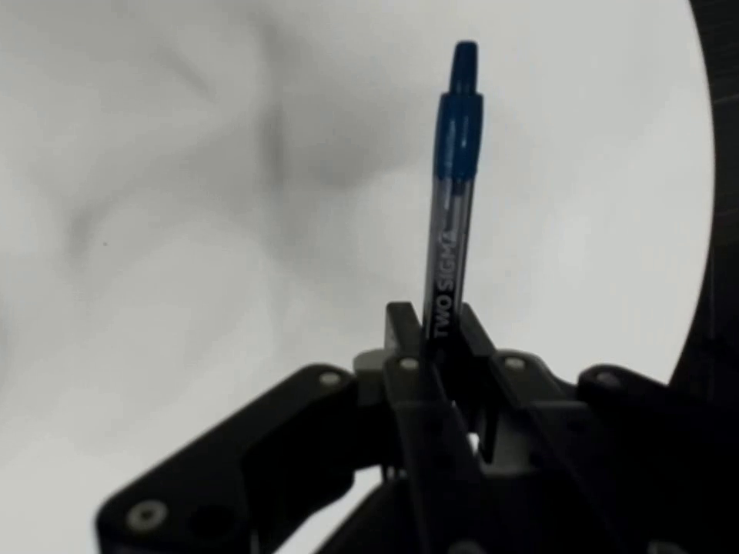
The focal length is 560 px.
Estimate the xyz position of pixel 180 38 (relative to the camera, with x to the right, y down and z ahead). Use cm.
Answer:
(-8.8, -11.1, 25.6)

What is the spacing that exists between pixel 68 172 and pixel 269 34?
119mm

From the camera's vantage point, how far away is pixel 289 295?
304 millimetres

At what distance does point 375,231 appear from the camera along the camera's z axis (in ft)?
0.975

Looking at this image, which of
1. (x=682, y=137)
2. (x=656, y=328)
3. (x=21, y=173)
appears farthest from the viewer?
(x=656, y=328)

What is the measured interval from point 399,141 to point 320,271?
0.078 m

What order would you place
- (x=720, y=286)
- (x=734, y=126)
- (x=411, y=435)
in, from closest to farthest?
(x=411, y=435), (x=734, y=126), (x=720, y=286)

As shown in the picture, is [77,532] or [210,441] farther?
[77,532]

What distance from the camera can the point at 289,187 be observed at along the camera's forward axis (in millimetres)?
284

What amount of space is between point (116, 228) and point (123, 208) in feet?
0.036

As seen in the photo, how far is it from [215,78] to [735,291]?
140.1 cm

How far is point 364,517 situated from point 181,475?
0.099 feet

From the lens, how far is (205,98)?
0.265m

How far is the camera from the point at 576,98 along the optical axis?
0.931ft

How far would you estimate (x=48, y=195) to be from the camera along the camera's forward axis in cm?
27.0

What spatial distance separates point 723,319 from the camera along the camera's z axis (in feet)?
4.480

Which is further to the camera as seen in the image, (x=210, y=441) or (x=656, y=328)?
(x=656, y=328)

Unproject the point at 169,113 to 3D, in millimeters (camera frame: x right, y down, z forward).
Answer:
(-96, -79, 265)

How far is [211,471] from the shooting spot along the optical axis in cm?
9.1

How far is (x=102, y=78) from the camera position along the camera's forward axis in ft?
0.841

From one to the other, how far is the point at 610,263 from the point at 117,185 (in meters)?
0.263

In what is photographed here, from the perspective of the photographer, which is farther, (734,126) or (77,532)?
(734,126)

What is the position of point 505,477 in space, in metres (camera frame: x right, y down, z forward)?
(0.022, 0.033, 0.096)
